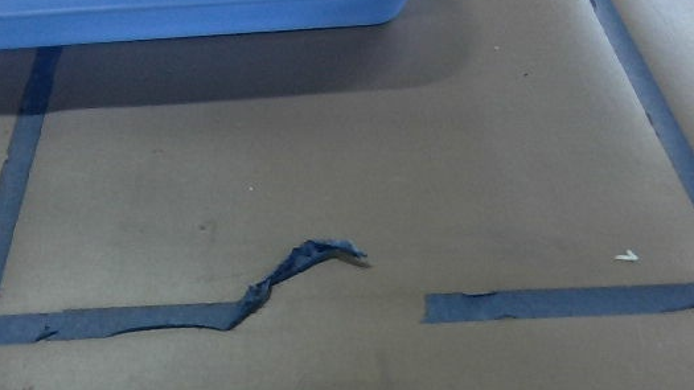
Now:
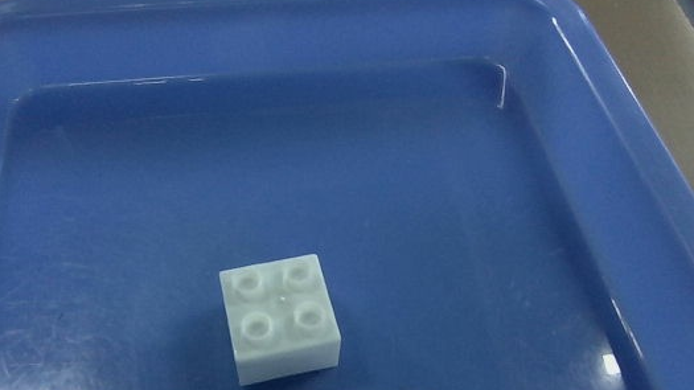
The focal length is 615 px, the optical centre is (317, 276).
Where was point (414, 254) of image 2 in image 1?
out of view
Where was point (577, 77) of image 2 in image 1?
out of view
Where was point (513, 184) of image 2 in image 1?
out of view
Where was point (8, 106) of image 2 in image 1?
out of view
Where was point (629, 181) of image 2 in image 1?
out of view
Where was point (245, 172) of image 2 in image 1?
out of view
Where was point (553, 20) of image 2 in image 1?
out of view
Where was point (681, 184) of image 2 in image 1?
out of view
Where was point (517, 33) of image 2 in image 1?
out of view
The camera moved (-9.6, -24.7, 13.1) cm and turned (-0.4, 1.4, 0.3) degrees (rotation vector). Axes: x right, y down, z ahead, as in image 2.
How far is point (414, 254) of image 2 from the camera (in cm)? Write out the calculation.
Match in image 1: out of view, so can't triangulate
Depth by eye ≈ 22.5 cm
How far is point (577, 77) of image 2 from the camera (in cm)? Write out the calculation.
Match in image 1: out of view, so can't triangulate
Depth by eye ≈ 24.1 cm
